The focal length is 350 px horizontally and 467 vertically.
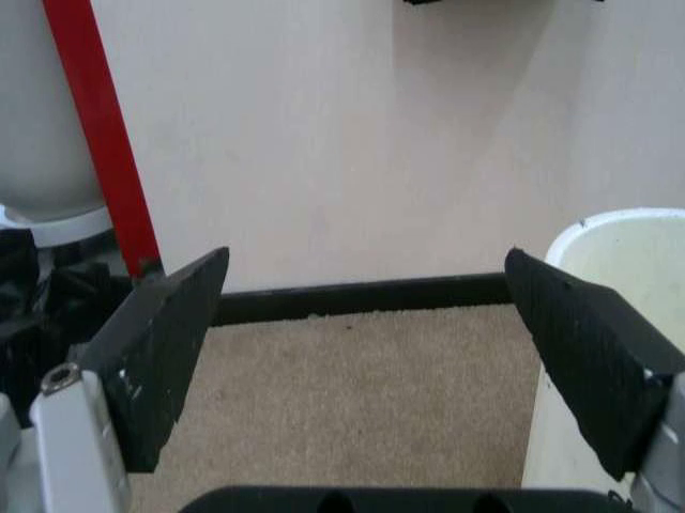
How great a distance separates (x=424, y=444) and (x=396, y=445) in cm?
3.9

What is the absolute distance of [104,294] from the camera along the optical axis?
2.382ft

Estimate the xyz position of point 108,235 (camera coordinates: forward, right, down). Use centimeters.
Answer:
(86.2, -58.3, -4.3)

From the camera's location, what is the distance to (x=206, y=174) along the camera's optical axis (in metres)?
0.565

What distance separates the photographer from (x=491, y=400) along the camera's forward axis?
0.528 m

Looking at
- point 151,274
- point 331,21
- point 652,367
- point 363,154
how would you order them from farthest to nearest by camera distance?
point 151,274, point 363,154, point 331,21, point 652,367

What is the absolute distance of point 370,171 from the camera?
0.566 meters

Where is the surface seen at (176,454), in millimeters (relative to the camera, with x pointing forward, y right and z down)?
(497, -238, 213)

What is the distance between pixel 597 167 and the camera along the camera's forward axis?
56.2 centimetres

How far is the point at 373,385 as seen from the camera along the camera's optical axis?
1.837ft

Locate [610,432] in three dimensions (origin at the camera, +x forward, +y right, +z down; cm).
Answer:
(8.1, 6.3, 3.1)

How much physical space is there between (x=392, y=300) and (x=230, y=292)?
30.8cm

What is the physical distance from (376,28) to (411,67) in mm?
66

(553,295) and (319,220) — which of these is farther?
(319,220)

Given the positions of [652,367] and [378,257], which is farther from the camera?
[378,257]

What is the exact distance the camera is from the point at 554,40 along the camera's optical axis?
0.489m

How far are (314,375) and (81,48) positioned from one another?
1.975 feet

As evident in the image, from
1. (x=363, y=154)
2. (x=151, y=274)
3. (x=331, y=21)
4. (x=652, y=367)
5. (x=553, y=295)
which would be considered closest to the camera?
(x=652, y=367)

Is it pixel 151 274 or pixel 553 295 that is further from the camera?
pixel 151 274

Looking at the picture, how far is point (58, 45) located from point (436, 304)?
2.543ft

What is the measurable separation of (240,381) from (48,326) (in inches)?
14.24

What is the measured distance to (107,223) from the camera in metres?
0.848

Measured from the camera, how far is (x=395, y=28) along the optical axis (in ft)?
1.587
